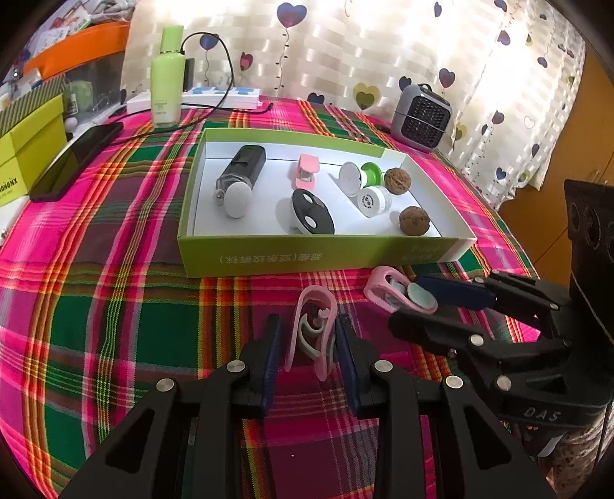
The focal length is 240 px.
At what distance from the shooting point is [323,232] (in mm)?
160

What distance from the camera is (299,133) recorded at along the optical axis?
0.21m

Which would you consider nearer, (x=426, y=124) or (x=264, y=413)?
(x=264, y=413)

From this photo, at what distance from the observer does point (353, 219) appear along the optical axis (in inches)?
7.96

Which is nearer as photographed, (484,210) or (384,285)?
(384,285)

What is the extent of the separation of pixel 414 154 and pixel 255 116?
296mm

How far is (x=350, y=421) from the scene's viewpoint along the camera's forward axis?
103 millimetres

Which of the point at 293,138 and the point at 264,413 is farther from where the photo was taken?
the point at 293,138

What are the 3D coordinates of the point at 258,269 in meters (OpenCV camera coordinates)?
(-0.029, 0.005, 0.139)

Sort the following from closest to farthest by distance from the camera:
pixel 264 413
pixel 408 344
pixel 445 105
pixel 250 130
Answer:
1. pixel 264 413
2. pixel 408 344
3. pixel 250 130
4. pixel 445 105

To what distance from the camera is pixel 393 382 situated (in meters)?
0.07

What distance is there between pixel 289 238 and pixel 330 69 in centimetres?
52.6

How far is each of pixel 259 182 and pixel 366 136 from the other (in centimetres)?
27.4

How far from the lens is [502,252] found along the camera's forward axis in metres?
0.26

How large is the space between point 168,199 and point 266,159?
0.357 ft

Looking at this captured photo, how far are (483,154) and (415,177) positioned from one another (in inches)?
30.29

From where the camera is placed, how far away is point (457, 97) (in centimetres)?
44.1

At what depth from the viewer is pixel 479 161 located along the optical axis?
0.69m

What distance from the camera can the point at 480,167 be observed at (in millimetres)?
708

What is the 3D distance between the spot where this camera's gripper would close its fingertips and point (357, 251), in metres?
0.06

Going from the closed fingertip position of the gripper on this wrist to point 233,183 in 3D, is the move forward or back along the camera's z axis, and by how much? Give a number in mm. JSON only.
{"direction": "forward", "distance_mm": 24}

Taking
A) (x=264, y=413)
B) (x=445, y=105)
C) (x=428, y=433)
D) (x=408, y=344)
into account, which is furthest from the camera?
(x=445, y=105)

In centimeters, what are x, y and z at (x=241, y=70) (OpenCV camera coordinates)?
(-14.5, -42.5, 38.6)

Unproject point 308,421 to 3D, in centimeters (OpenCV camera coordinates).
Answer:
(0.1, 8.1, 9.9)

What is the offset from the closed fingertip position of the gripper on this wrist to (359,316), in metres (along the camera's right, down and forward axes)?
(0.034, 0.000, 0.014)

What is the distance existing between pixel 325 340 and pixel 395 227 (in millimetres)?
144

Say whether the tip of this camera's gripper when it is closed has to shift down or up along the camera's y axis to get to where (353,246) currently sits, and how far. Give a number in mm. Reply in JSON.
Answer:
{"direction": "up", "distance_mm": 44}
